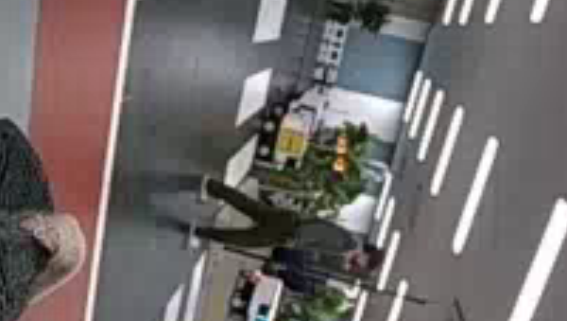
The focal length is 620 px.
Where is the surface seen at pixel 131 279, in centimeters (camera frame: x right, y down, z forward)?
(-106.9, 83.8, 421.7)

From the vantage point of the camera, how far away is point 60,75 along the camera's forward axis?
2.53 m

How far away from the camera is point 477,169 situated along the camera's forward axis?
6.83 meters

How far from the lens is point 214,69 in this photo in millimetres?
5262

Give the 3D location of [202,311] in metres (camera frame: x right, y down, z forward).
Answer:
(-1.000, 1.852, 7.387)

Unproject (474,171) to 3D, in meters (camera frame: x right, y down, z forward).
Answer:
(2.122, 0.141, 6.955)

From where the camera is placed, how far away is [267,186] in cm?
912.0

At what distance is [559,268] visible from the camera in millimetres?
3920

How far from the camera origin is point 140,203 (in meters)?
4.04

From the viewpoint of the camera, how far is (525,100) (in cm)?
577.7

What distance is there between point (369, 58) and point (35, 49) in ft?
39.65

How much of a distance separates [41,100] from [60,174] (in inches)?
17.22

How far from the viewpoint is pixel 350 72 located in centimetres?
1396.4

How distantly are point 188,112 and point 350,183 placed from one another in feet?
17.56

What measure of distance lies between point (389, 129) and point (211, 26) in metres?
9.64

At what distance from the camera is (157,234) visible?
464.2 cm
